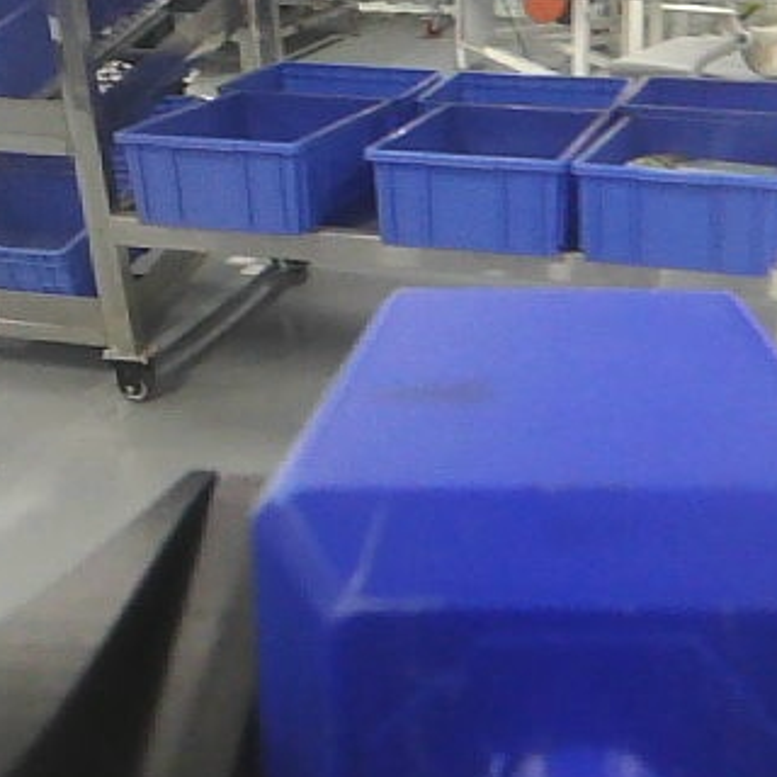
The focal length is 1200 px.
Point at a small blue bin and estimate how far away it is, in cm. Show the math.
Position in the image: (477, 176)
Opposite edges: (376, 172), (570, 183)
Apparent span = √((570 − 376)² + (183 − 172)²) = 194 px
True span ≈ 32.0 cm
Depth = focal length × true span / apparent span = 1200 × 32.0 / 194 = 197.9 cm
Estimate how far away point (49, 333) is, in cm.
257.1
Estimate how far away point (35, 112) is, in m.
2.377
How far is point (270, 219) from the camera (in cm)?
203.9
